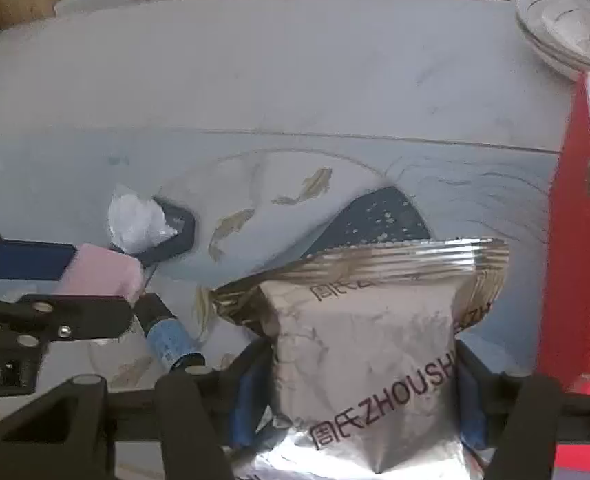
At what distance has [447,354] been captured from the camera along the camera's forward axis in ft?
0.380

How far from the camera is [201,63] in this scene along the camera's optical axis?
0.550 m

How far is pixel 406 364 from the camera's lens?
11.5cm

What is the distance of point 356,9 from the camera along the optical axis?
0.579 metres

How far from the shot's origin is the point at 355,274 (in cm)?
13.1

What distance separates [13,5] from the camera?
77.7cm

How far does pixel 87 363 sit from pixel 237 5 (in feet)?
1.674

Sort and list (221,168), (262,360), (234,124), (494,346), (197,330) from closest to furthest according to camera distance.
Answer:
(262,360), (494,346), (197,330), (221,168), (234,124)

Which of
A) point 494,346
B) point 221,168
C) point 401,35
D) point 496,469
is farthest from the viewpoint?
point 401,35

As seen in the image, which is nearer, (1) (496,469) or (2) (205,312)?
(1) (496,469)

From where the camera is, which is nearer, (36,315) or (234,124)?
(36,315)

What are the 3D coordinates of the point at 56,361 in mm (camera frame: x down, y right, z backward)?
(85, -169, -326)

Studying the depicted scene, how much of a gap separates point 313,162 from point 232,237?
94mm

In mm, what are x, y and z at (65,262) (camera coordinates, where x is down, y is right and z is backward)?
(11, -114, -236)

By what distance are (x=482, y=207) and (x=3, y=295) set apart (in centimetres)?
38.4

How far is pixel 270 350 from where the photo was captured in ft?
0.392

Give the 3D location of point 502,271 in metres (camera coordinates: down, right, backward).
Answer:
(0.010, 0.061, -0.143)

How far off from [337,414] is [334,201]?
277mm

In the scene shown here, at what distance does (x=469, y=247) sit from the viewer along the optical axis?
0.141 metres

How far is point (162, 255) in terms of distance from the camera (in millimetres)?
372

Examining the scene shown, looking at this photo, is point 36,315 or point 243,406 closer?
point 243,406

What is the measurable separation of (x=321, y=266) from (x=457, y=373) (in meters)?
0.044

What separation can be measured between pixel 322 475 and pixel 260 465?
0.046 ft
